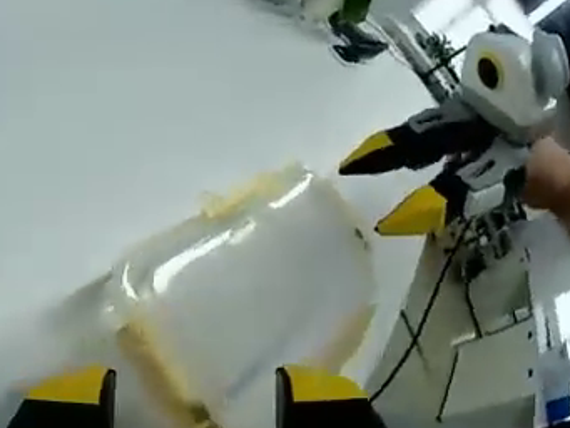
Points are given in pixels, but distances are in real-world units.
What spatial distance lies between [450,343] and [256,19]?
263.8cm

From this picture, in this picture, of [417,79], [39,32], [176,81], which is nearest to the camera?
[39,32]

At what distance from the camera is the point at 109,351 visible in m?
0.168

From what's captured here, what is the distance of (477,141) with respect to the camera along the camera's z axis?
0.261 metres

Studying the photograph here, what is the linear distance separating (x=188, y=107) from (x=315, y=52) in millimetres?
405

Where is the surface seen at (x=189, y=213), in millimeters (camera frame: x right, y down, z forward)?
(-69, -1, 252)

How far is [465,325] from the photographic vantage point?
275.1 cm

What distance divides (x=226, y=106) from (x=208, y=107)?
0.028 meters

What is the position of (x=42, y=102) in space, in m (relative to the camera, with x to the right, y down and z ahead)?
(-0.166, -0.079, 0.196)

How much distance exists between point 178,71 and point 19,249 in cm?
23.5

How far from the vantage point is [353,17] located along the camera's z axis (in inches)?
24.67

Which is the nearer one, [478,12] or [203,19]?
[203,19]

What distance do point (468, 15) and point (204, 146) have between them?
5.603 meters

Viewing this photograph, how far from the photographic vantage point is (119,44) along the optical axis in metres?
0.276

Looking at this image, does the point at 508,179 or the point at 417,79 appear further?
the point at 417,79

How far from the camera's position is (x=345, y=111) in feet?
1.871

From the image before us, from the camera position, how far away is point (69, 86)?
21.8cm

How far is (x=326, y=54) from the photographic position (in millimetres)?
660

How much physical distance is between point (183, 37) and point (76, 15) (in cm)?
12.7

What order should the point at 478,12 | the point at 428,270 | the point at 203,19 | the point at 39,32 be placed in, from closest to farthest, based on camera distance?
1. the point at 39,32
2. the point at 203,19
3. the point at 428,270
4. the point at 478,12

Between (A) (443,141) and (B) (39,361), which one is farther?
(A) (443,141)

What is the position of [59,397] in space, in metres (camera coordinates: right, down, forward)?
(-0.060, 0.053, 0.074)

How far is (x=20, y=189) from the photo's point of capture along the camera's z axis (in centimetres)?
16.5
